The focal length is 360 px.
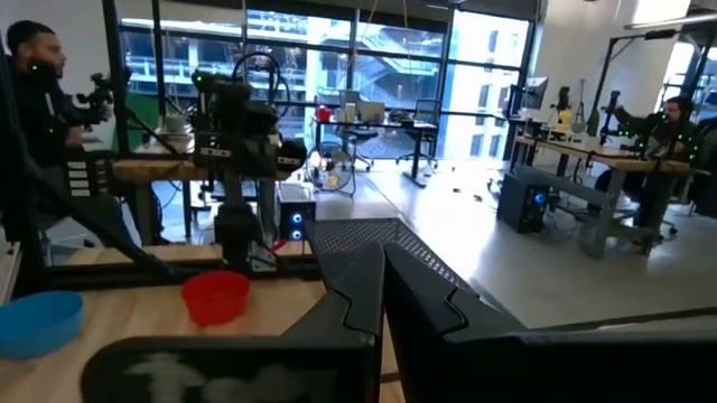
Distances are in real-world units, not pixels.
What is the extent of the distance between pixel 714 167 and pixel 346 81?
4.010 metres

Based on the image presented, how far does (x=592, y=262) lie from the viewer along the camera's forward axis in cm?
301.7

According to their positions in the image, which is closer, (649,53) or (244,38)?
(649,53)

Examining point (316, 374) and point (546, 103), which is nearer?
point (316, 374)

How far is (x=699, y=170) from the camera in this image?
10.062ft

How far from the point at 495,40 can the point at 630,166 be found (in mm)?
2931

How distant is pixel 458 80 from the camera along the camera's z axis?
506.3 centimetres

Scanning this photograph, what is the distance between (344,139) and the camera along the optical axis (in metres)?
4.768

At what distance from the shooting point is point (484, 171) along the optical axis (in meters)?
5.274

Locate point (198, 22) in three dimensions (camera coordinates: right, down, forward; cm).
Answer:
(-186.2, -208.3, 428.3)

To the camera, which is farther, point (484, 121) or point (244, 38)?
point (484, 121)

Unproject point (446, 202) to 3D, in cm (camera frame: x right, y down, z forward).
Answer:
(105.8, 3.5, 429.5)

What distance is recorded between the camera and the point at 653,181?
118.34 inches

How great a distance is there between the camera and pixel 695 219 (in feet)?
14.433

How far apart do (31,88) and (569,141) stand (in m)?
3.873

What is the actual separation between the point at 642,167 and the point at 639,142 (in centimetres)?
36.4

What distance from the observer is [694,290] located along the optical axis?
8.752ft

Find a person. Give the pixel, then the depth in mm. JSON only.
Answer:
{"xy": [40, 91], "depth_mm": 1587}
